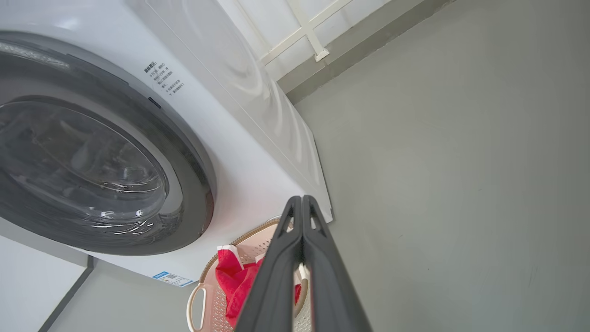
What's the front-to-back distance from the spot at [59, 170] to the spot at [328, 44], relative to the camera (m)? 0.833 m.
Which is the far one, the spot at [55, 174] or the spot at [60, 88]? The spot at [55, 174].
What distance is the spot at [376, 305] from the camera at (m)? 0.455 m.
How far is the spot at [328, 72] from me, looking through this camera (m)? 1.158 m.
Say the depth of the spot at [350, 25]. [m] 1.276 m.
